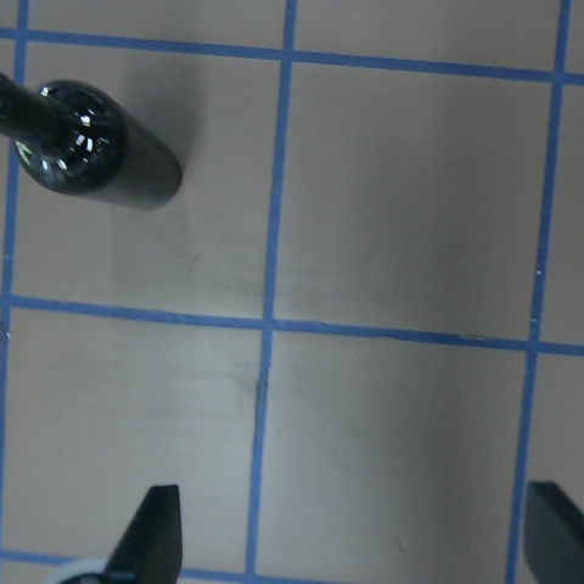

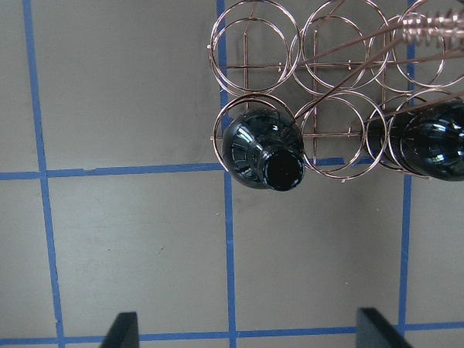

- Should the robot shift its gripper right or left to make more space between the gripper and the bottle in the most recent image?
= left
